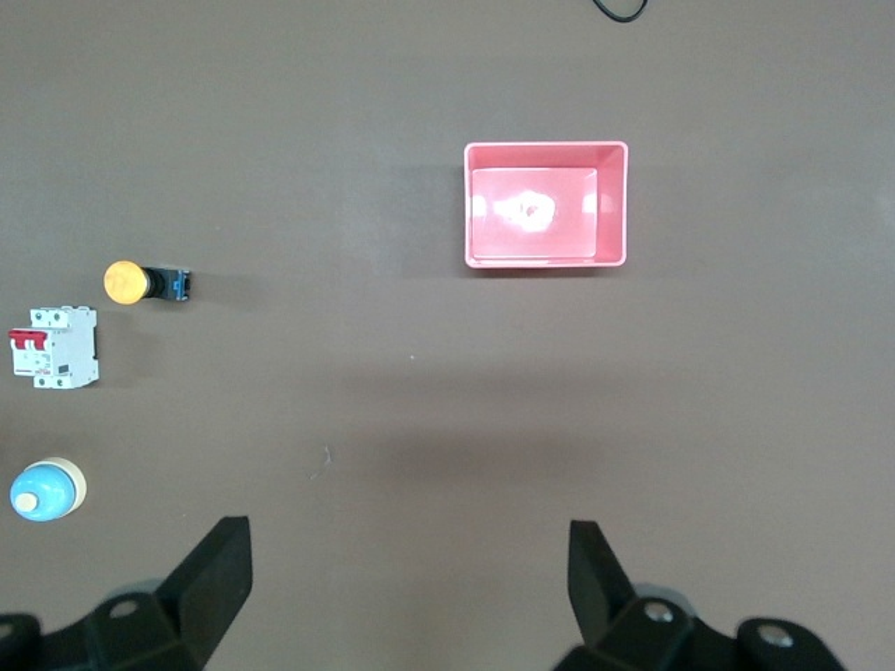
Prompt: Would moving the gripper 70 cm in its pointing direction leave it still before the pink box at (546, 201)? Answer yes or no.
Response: No.

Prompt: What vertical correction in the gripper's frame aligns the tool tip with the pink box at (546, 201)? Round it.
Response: 6 in up.

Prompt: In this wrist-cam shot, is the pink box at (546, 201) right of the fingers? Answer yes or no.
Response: Yes.

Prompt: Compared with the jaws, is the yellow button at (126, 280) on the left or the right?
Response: Left.

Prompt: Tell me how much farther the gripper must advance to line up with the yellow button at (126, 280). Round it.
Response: Around 13 in.

